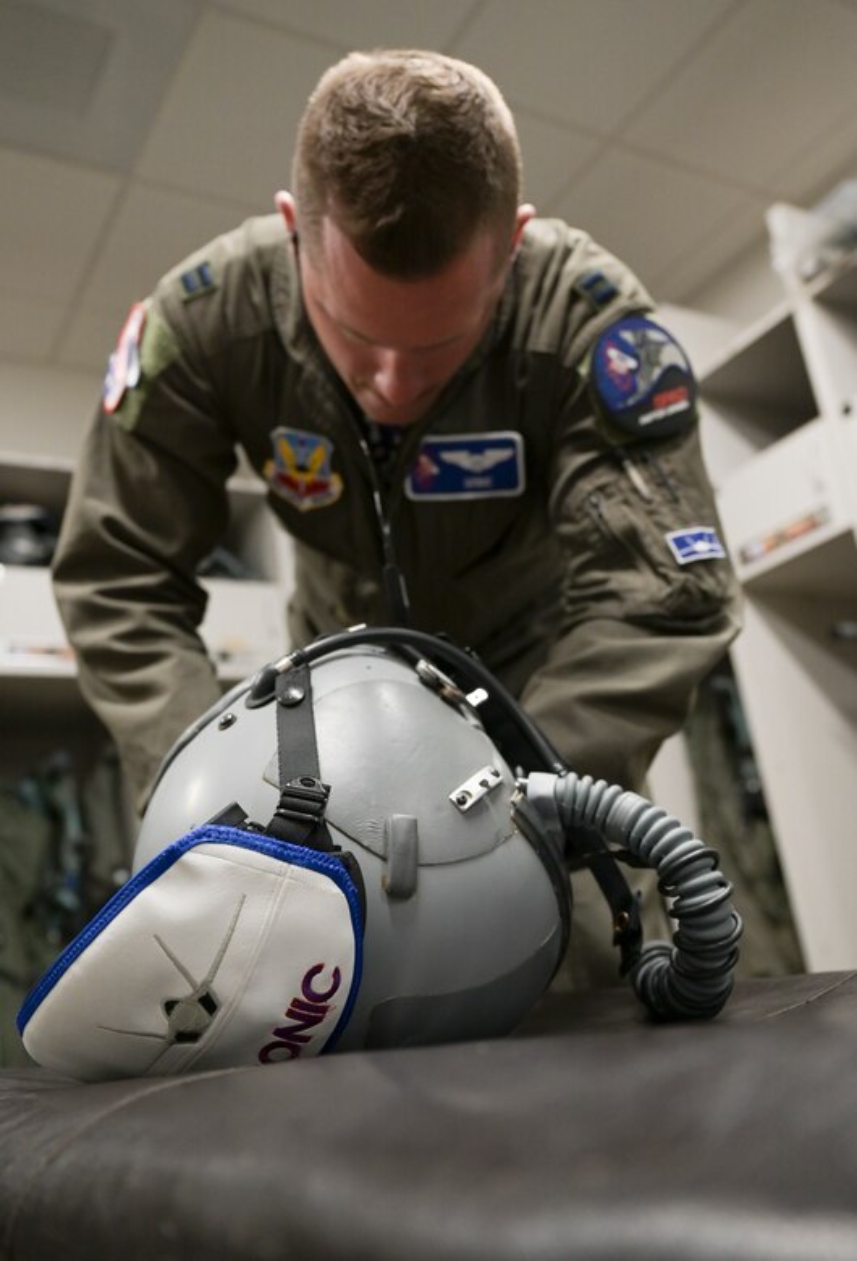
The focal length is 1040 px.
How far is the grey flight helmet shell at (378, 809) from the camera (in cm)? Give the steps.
Endpoints: (207, 714), (542, 994)
Actual size: about 25.2 cm
Size in pixels = sqrt((542 - 207)^2 + (994 - 714)^2) = 437 px
Distance from the camera = focal length * actual size / size in pixels = 1040 * 25.2 / 437 = 60.0 cm
